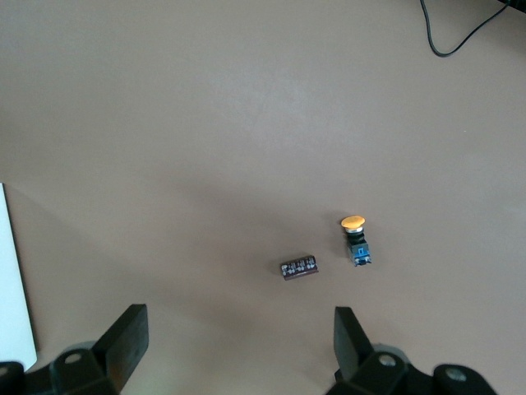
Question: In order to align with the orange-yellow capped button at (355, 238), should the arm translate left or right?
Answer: right

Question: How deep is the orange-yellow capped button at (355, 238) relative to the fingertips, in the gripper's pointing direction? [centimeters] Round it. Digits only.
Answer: 37

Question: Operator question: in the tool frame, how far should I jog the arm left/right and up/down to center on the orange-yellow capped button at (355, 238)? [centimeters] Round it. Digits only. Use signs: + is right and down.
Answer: [17, 5]

